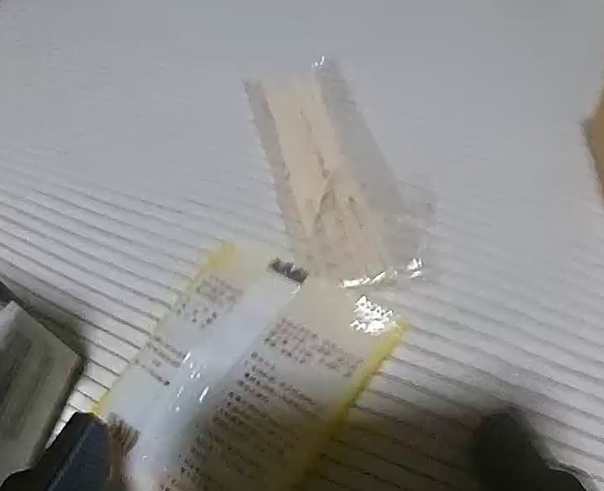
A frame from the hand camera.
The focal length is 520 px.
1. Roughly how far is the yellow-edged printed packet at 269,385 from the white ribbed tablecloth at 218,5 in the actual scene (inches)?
7.5 in.
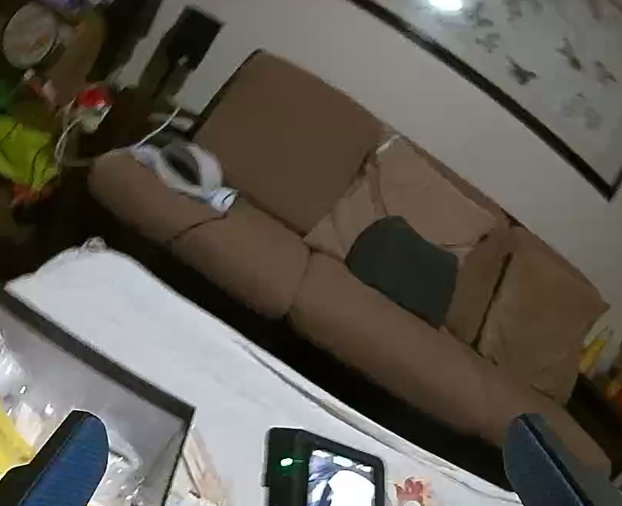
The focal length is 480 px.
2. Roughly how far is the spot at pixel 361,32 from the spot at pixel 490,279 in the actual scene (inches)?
43.1 in.
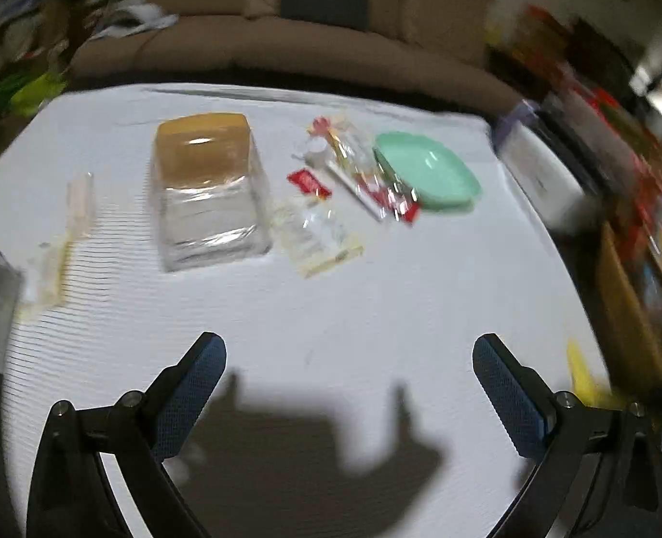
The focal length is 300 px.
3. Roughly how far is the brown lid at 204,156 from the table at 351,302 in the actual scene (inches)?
7.2 in.
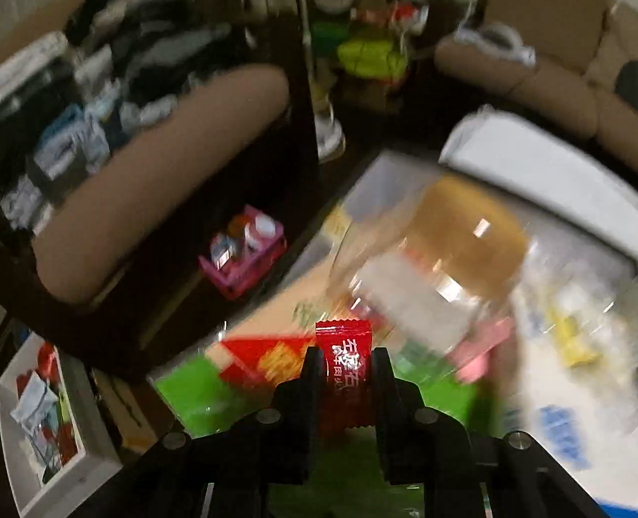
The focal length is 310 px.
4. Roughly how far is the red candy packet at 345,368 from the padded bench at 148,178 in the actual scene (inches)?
21.6 in.
